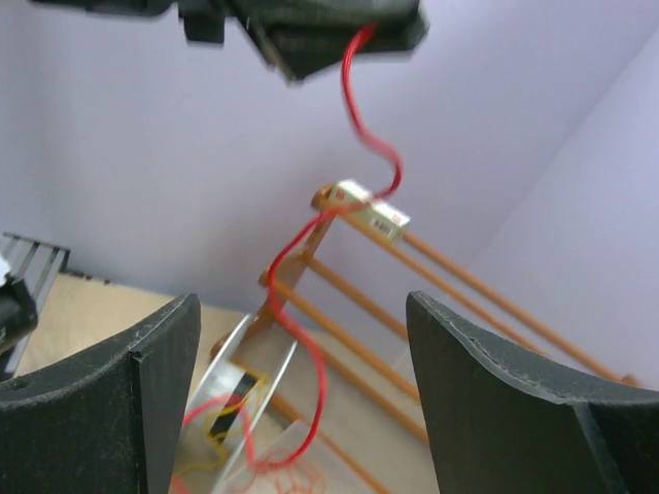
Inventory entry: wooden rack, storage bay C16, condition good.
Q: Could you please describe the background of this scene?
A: The scene is set against a plain, pale greyish wall.
Q: Range to point <541, 431>?
A: 65 mm
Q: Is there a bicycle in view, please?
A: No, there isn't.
Q: Say the depth of point <120, 178>.
A: 686 mm
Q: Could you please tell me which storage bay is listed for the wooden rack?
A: The wooden rack is listed in storage bay C16.
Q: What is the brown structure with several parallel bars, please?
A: A wooden rack
